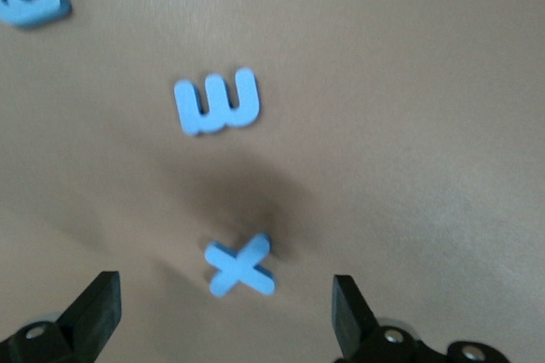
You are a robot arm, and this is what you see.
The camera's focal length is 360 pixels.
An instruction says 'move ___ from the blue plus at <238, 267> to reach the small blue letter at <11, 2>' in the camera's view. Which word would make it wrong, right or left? Right
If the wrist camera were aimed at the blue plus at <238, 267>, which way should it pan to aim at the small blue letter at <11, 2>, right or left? Left
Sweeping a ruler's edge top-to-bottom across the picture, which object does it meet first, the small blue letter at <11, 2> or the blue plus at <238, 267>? The small blue letter
